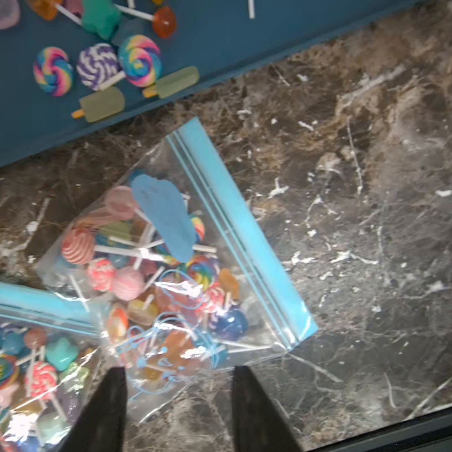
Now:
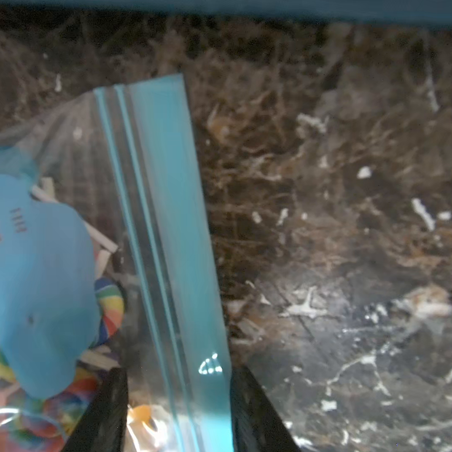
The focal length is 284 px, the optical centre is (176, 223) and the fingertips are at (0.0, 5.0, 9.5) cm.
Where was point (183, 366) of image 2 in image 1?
[239, 242]
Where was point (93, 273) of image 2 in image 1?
[185, 210]
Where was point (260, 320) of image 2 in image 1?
[260, 205]
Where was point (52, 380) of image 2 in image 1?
[183, 255]
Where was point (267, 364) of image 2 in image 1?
[273, 225]
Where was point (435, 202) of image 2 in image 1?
[308, 118]
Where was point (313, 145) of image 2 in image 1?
[248, 120]
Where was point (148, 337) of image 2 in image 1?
[218, 234]
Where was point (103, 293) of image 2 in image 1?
[188, 219]
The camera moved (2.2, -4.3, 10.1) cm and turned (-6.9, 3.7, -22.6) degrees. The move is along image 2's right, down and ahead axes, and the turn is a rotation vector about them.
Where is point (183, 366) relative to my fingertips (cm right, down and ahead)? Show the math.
In image 1: (239, 242)
Lens distortion: small
Corrected for the turn = (239, 242) rotated by (6.9, -3.7, 22.6) degrees = (215, 227)
Parallax in y = 227 − 366 = -139 px
Pixels from centre = 227 − 223 = 4 px
Depth = (focal length × move down − pixels from centre × move ahead) ÷ parallax = (284 × (-4.3) − 4 × 10.1) ÷ (-139) = (-1221.2 − 40.4) ÷ (-139) = -1261.6 ÷ (-139) = 9.1 cm
Right of the camera ≈ 0.2 cm
Down from the camera ≈ 4.3 cm
Offset = (right, down, depth) − fingertips = (0.2, 4.3, 9.1) − (0.0, 5.0, 9.5) = (0.2, -0.7, -0.4) cm
Between the fingers? yes
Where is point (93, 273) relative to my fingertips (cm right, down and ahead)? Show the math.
In image 1: (185, 210)
Lens distortion: small
Corrected for the turn = (185, 210) rotated by (6.9, -3.7, 22.6) degrees = (178, 177)
Parallax in y = 177 − 273 = -96 px
Pixels from centre = 177 − 223 = -46 px
Depth = (focal length × move down − pixels from centre × move ahead) ÷ parallax = (284 × (-4.3) − (-46) × 10.1) ÷ (-96) = (-1221.2 − (-464.6)) ÷ (-96) = -756.6 ÷ (-96) = 7.9 cm
Right of the camera = (x − centre x) × depth ÷ focal length = (93 − 176) × 7.9 ÷ 284 = -2.3 cm
Down from the camera = (y − centre y) × depth ÷ focal length = (273 − 223) × 7.9 ÷ 284 = 1.4 cm
Offset = (right, down, depth) − fingertips = (-2.3, 1.4, 7.9) − (0.0, 5.0, 9.5) = (-2.3, -3.6, -1.6) cm
Between the fingers? no
